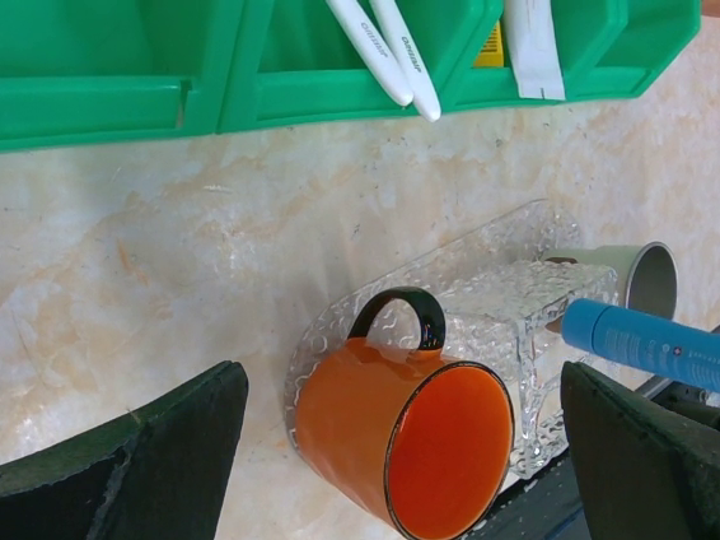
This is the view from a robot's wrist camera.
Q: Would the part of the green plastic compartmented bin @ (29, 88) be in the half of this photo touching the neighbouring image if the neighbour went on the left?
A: yes
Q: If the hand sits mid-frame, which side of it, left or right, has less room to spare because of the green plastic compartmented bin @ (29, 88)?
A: left
